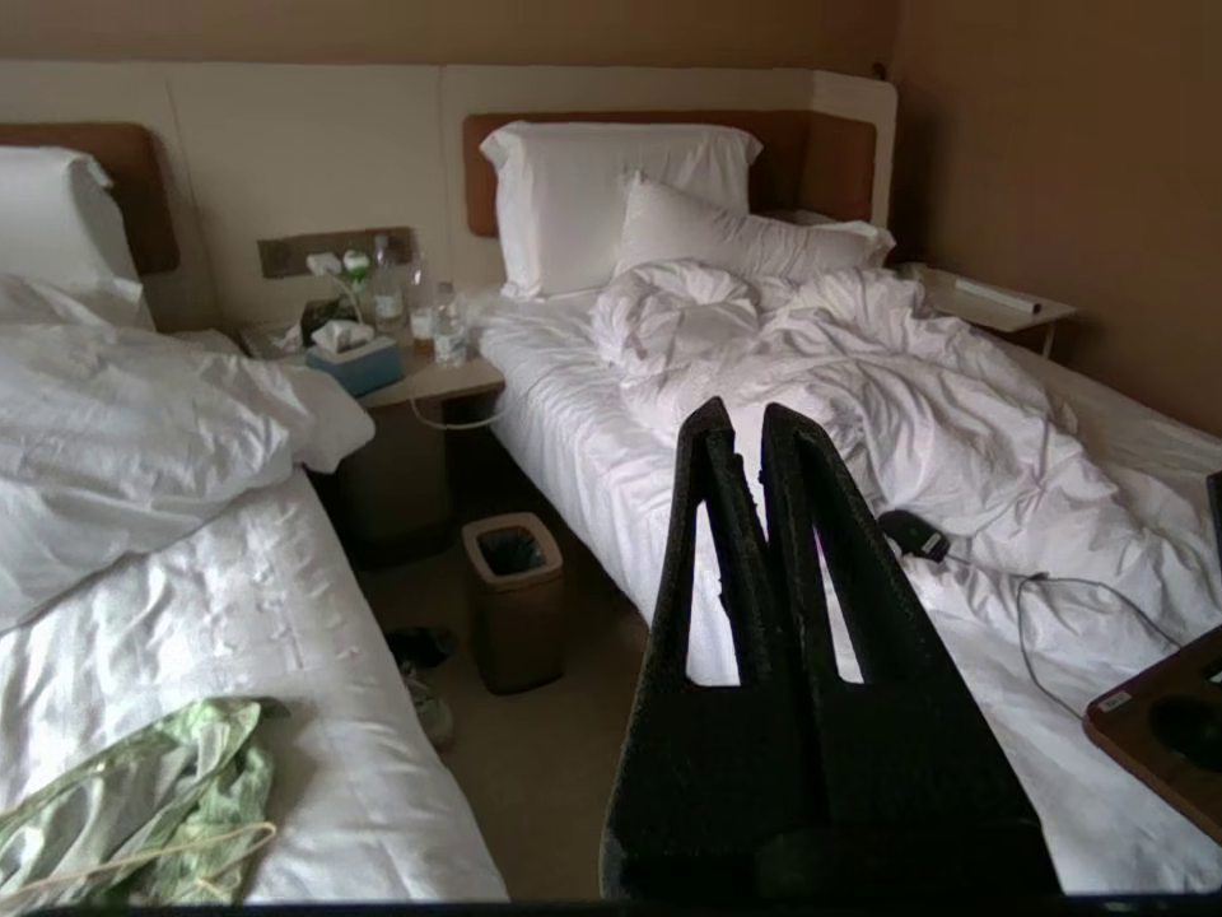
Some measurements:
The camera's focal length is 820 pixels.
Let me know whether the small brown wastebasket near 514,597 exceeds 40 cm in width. no
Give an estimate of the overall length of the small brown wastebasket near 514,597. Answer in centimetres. 39.0 cm
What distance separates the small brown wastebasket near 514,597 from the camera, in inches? 64.2 in
